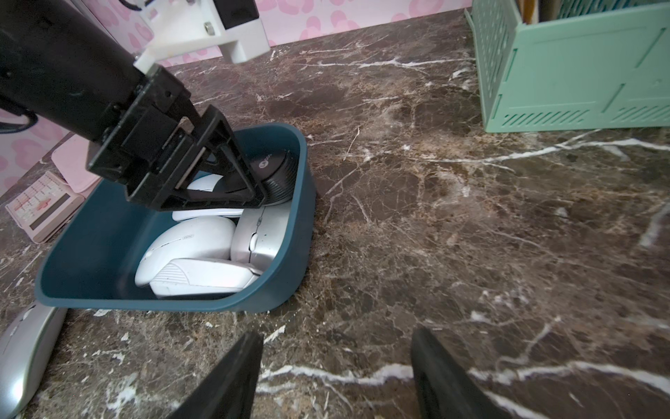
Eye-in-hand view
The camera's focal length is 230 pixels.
Would you say the dark blue storage box seen at column 174, row 304 is left or right of the gripper? Answer in a sentence.
The lateral correction needed for the dark blue storage box seen at column 174, row 304 is to the left.

Relative to the gripper, how far over to the left or right is the black mouse seen at column 275, row 162? Answer in a sentence.
The side-to-side move that centers the gripper on the black mouse seen at column 275, row 162 is 2.1 inches to the left.

In the end effector frame, what up/down move lines me up with the black mouse seen at column 275, row 162? Answer in a sentence.
Aligning the fingers with the black mouse seen at column 275, row 162, as seen in the wrist camera, takes a vertical move of 1.1 inches up.

Is the gripper going to be short of the dark blue storage box seen at column 174, row 304 even after moving 1 inch in the direction it points?
yes

Moving forward 4 inches along where it's aimed, does the hand stay short of the black mouse seen at column 275, row 162?
yes

